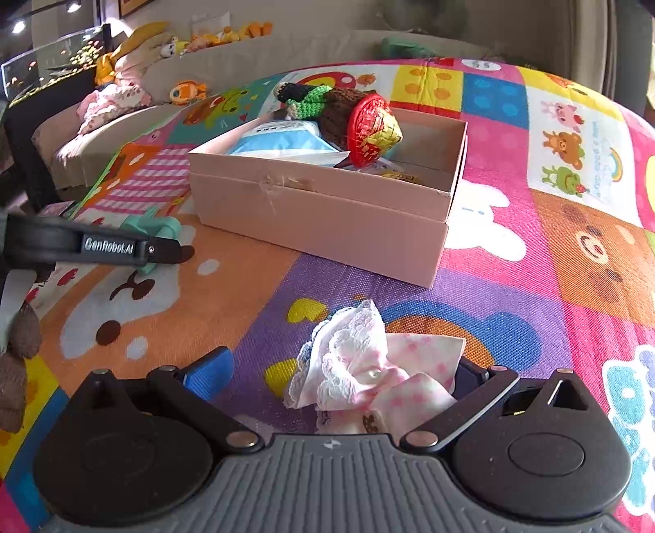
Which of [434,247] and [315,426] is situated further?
[434,247]

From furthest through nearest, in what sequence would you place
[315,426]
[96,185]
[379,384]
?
[96,185]
[315,426]
[379,384]

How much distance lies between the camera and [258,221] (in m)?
0.216

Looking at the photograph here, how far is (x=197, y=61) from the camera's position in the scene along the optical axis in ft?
3.693

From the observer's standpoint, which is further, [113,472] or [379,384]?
[379,384]

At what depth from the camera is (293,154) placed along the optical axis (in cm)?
21.4

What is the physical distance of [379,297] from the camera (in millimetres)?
188

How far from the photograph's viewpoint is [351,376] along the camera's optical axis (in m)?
0.107

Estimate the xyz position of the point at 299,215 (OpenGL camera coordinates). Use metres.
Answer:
(-0.021, 0.040, -0.196)

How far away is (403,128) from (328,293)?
223mm

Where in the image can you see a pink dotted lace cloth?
[369,365]

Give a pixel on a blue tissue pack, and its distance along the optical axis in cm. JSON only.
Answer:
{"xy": [283, 142], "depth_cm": 21.3}

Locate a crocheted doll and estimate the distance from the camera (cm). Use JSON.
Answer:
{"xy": [324, 103], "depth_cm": 25.2}

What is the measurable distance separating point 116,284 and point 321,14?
1.390 meters

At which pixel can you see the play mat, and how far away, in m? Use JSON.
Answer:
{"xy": [553, 246], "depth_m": 0.226}

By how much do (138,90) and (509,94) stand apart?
1.859m

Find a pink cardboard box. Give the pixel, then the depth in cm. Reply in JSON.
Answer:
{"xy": [328, 213], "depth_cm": 18.5}

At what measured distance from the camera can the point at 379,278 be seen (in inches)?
7.88

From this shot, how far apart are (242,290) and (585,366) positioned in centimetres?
23.2

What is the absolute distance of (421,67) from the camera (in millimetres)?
375

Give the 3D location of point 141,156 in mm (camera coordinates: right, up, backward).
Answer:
(-360, 227, -463)

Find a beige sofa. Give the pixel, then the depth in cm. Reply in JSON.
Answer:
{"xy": [246, 53], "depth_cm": 103.5}

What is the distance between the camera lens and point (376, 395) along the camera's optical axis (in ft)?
0.314
